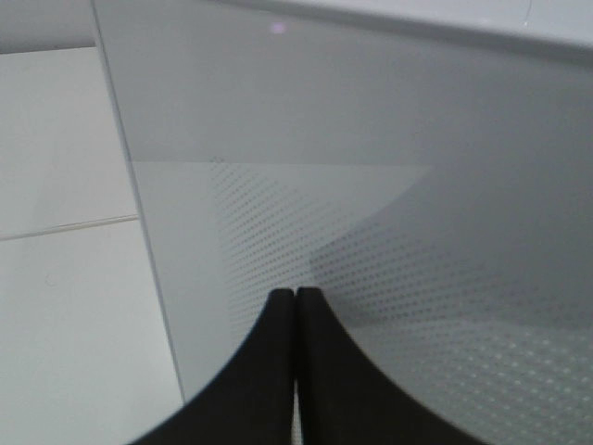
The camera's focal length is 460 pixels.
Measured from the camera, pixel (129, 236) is 15.5 inches away.
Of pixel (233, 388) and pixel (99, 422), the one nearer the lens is pixel (233, 388).
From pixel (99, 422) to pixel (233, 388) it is 9.3 inches.
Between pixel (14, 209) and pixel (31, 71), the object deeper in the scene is pixel (31, 71).
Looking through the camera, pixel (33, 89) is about 26.3 inches away.
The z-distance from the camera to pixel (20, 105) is 24.6 inches.
